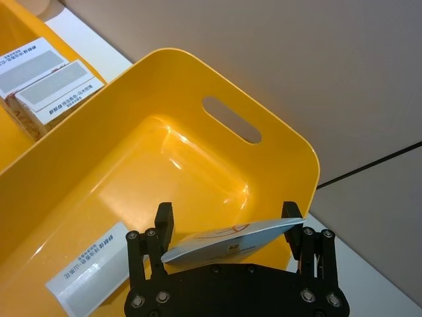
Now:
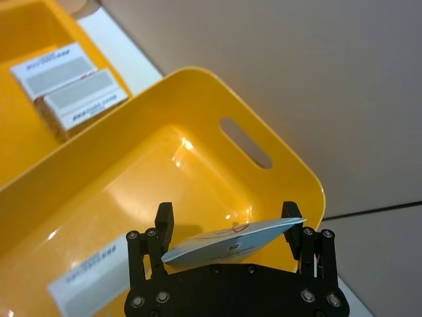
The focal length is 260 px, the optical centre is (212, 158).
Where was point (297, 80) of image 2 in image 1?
[273, 45]
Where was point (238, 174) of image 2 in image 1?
[229, 155]
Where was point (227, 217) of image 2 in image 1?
[225, 202]
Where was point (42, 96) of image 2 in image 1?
[13, 93]
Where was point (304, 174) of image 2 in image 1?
[294, 140]
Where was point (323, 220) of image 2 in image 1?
[318, 187]
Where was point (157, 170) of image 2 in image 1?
[147, 162]
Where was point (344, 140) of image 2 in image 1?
[328, 98]
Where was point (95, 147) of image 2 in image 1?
[78, 141]
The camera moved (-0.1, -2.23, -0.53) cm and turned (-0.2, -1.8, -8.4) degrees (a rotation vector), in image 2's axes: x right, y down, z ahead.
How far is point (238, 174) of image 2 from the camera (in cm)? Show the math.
Match in image 1: (229, 155)
Lens distortion: small
Corrected for the turn = (229, 155) rotated by (0.2, 1.8, 8.4) degrees = (238, 157)
Shift in y = 157 - 174 = -17 px
Pixels from centre = 157 - 158 = -1 px
Depth = (focal length · move down - pixels from centre · move ahead) / shift = (260 · (-2.23) - (-1) · (-0.53)) / (-17) = (-579.8 - 0.53) / (-17) = -580.33 / (-17) = 34.1 cm
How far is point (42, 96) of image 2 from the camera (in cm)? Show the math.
Match in image 1: (13, 93)
Lens distortion: small
Corrected for the turn = (13, 93) rotated by (0.2, 1.8, 8.4) degrees = (37, 66)
Shift in y = 66 - 96 = -30 px
Pixels from centre = 66 - 158 = -92 px
Depth = (focal length · move down - pixels from centre · move ahead) / shift = (260 · (-2.23) - (-92) · (-0.53)) / (-30) = (-579.8 - 48.76) / (-30) = -628.56 / (-30) = 21.0 cm
